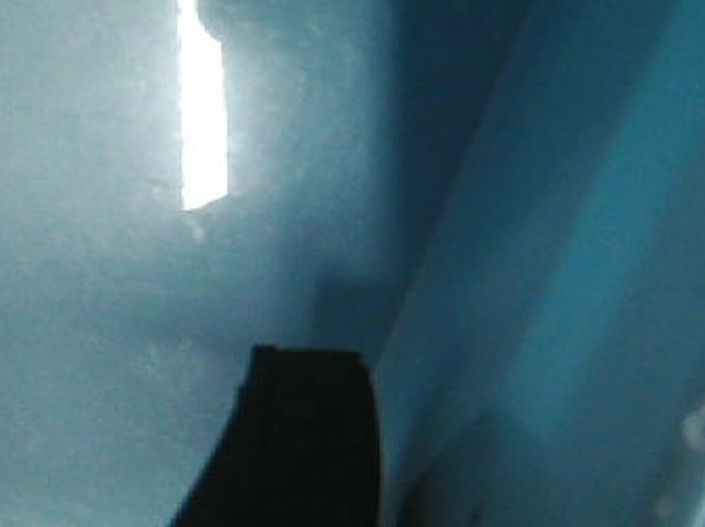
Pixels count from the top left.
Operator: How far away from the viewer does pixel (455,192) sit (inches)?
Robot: 6.3
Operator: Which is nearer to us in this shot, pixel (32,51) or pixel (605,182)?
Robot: pixel (605,182)
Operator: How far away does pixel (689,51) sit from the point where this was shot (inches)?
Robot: 3.3
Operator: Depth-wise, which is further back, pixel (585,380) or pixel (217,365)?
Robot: pixel (217,365)
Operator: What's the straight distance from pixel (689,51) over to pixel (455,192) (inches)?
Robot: 3.1
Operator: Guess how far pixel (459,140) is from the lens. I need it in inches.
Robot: 6.4
